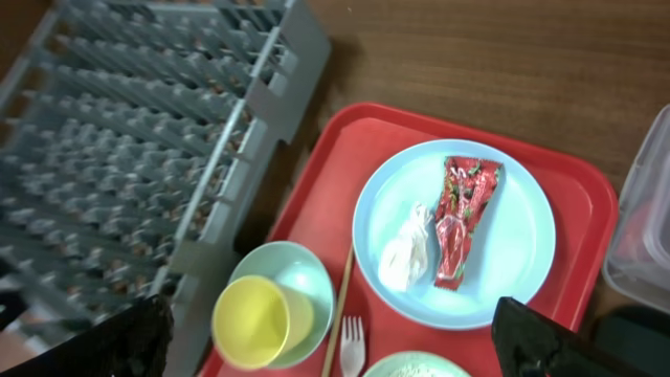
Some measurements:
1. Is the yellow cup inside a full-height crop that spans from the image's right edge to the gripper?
no
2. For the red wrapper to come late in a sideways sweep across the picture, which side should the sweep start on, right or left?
left
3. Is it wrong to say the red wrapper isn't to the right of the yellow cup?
yes
